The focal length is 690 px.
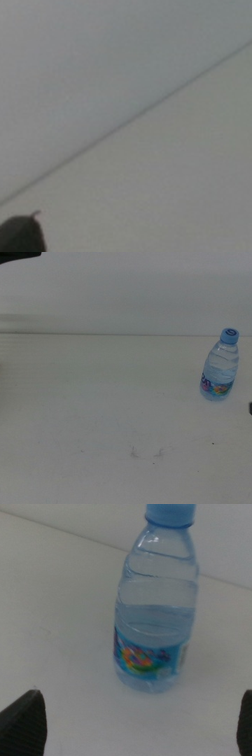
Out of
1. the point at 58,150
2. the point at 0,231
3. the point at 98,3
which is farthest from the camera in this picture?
the point at 58,150

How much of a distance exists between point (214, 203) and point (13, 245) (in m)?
0.553

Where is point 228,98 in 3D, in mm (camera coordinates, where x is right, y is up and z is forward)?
(108, 29, 728)

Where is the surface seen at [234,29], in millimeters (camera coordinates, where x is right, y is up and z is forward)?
(115, 103, 731)

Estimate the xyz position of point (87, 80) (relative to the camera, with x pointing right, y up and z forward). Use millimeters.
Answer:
(-35, 43, 663)

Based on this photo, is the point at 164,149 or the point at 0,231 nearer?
the point at 0,231

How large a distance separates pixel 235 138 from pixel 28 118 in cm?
20.2

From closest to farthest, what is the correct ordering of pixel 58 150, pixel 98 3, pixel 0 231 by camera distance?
1. pixel 0 231
2. pixel 98 3
3. pixel 58 150

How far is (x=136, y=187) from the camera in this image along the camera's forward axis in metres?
0.688

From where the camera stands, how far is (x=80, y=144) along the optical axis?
2.333 feet

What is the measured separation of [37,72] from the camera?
62.3 centimetres

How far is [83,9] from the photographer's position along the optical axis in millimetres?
609

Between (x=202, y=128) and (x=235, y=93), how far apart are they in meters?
0.057

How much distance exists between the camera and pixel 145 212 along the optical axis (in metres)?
0.666

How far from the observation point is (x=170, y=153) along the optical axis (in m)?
0.702

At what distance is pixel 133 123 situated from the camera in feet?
2.420

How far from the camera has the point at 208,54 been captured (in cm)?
73.2

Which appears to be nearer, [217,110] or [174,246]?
[174,246]

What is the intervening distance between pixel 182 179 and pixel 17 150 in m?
0.157

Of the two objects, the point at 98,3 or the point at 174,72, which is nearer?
the point at 98,3

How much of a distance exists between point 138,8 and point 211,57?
13.0 centimetres

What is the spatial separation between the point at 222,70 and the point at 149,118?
9.8 cm

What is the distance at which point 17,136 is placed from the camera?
2.157ft
